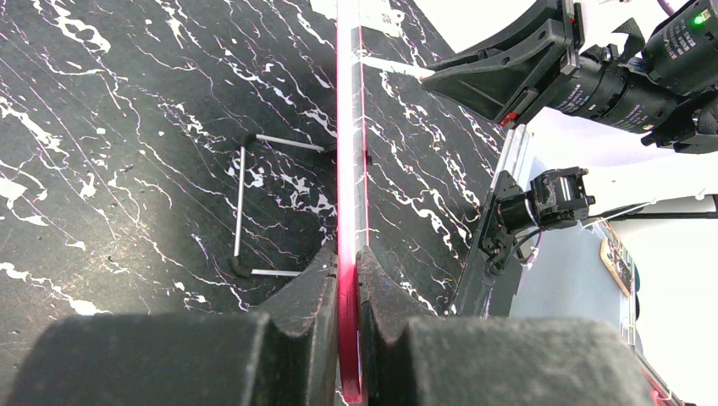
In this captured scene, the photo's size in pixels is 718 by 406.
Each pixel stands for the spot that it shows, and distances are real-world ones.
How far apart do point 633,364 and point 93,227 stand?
1.163 ft

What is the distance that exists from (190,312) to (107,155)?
0.511ft

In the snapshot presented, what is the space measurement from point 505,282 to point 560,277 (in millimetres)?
209

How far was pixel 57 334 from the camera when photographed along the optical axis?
0.032 meters

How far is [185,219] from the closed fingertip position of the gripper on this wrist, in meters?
0.245

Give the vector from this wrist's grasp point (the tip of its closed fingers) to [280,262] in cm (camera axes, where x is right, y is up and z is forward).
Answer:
(-7.3, -4.1, 23.5)

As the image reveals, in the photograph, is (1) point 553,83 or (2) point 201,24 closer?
(1) point 553,83

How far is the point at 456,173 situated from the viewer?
2.026ft

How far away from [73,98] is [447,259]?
47.9 cm

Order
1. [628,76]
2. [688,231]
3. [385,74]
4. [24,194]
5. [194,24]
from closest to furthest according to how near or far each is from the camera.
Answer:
[24,194] < [628,76] < [194,24] < [385,74] < [688,231]

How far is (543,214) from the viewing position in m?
0.564

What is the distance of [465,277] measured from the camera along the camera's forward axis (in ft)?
1.821

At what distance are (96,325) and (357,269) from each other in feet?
0.273

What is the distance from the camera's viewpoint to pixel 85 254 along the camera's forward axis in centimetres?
28.8

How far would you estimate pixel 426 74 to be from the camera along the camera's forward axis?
1.141 ft

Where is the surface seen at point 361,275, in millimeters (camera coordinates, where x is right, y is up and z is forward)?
(3, -20, 104)

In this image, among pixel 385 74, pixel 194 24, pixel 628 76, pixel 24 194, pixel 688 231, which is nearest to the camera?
pixel 24 194

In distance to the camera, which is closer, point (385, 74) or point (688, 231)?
point (385, 74)

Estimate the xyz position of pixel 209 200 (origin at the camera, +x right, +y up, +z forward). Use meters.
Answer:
(-0.140, 0.006, 0.358)

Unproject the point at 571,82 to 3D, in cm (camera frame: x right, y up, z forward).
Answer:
(18.1, 10.3, 29.9)

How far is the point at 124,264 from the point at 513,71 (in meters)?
0.362

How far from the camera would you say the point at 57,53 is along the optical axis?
1.035ft

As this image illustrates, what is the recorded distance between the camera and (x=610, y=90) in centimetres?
30.2

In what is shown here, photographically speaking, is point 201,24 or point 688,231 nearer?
point 201,24

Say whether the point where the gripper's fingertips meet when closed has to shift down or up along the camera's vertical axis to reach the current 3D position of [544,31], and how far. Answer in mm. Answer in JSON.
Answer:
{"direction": "up", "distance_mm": 152}

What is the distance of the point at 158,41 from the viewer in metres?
0.373

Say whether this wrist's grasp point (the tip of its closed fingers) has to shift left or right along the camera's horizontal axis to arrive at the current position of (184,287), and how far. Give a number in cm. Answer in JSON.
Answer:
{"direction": "left", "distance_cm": 14.7}
